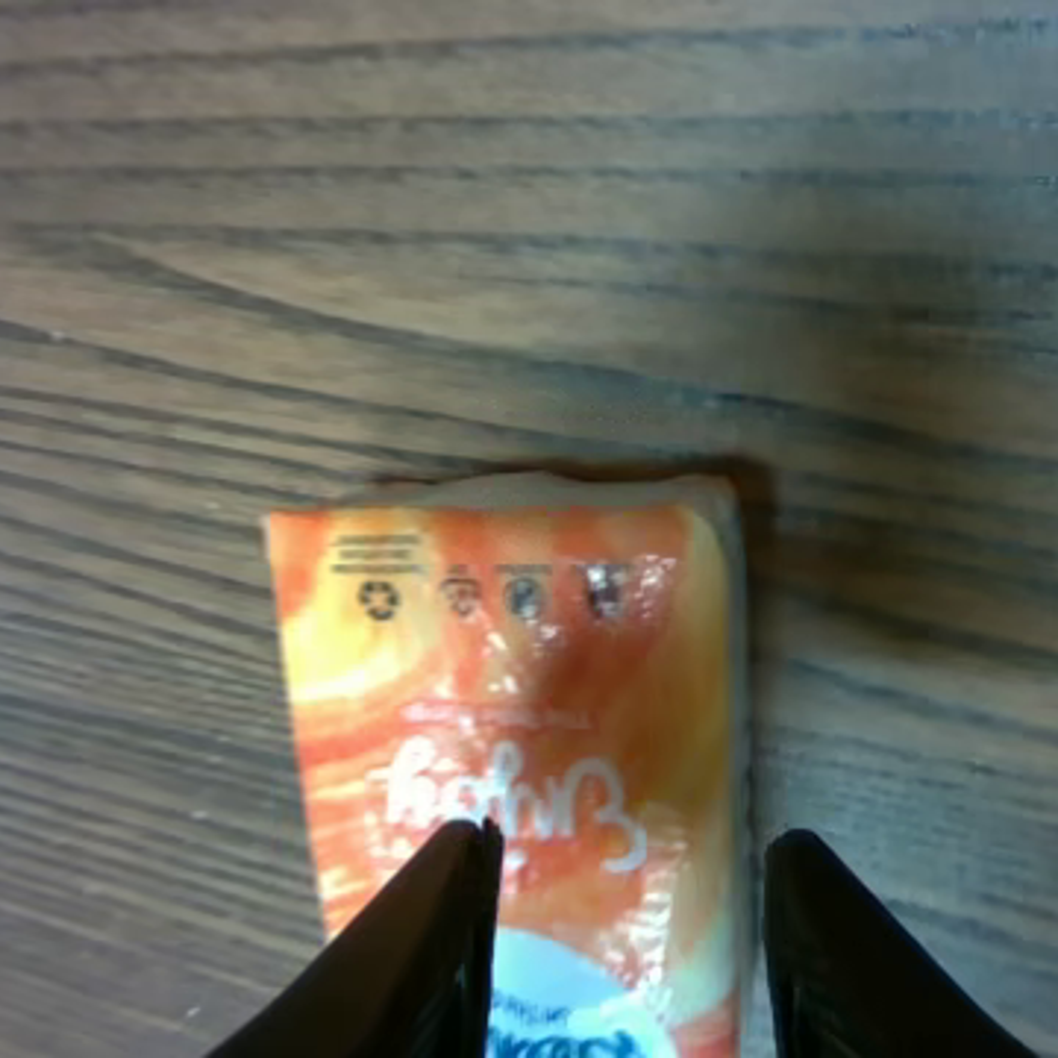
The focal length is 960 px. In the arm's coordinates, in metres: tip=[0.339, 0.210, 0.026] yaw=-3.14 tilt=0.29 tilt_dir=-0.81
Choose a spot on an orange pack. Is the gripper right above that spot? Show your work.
Orange pack: at (512, 606)
Going straight down, the gripper lands at: (658, 816)
Offset right in the image: about -0.016 m
Offset up in the image: about 0.023 m
Image right, in the arm's axes = (cos(yaw), sin(yaw)) = (cos(-3.14), sin(-3.14)) = (-1.000, -0.002)
Image up, in the arm's axes = (-sin(yaw), cos(yaw)) = (0.002, -1.000)
Move = offset right * image right + offset up * image up = -0.016 * (-1.000, -0.002) + 0.023 * (0.002, -1.000) = (0.016, -0.023) m
Target = tip + move = (0.339, 0.210) + (0.016, -0.023) = (0.355, 0.187) m
Length of the move = sqrt(0.016^2 + (-0.023)^2) = 0.028 m
Lined up (within 0.02 m)? 0.028 >= 0.02, so no
